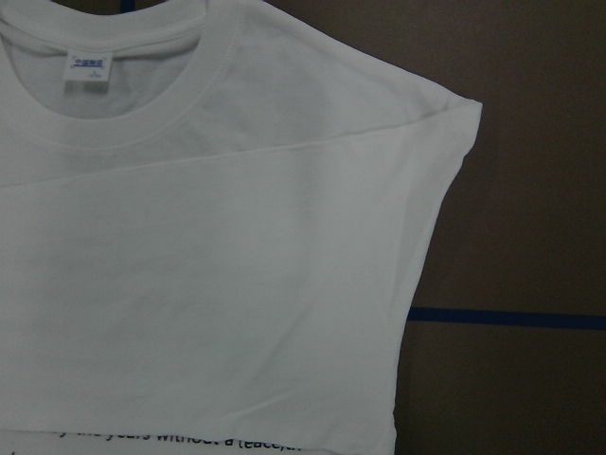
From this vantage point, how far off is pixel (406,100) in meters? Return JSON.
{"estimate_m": 0.310}

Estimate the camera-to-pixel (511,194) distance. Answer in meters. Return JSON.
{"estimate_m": 0.315}

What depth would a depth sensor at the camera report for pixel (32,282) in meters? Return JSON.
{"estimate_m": 0.300}

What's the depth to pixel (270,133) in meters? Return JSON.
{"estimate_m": 0.308}

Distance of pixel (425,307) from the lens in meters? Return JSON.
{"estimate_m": 0.312}

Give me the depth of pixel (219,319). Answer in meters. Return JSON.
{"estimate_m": 0.302}

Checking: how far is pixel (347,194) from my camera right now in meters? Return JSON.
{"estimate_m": 0.308}

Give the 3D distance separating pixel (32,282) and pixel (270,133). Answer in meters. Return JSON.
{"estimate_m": 0.194}

